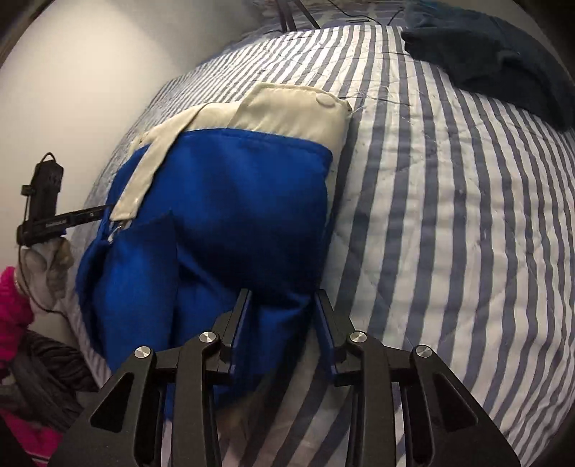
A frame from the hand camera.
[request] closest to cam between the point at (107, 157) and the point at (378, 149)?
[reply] the point at (378, 149)
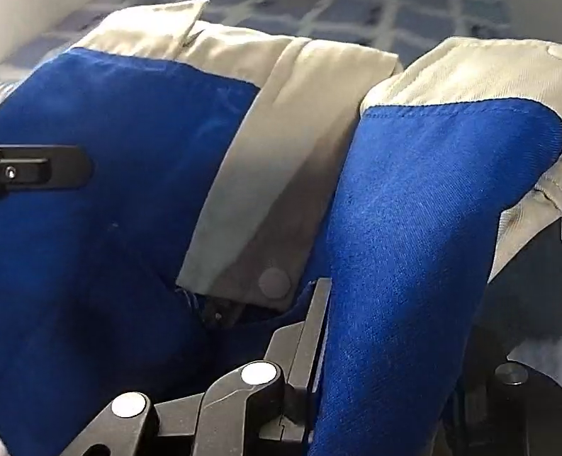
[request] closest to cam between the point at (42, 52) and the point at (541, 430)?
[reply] the point at (541, 430)
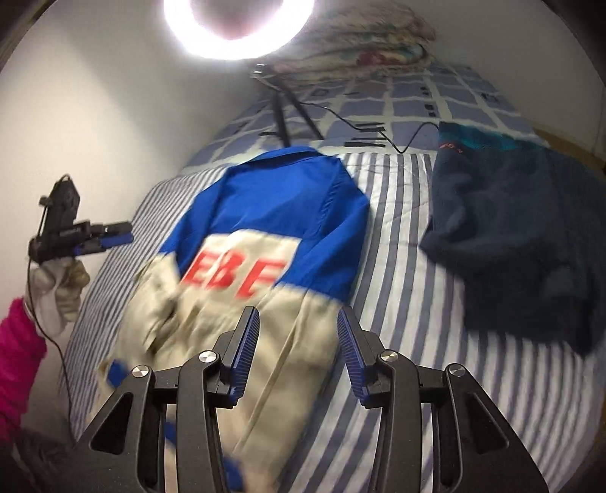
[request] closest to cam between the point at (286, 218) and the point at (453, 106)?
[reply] the point at (286, 218)
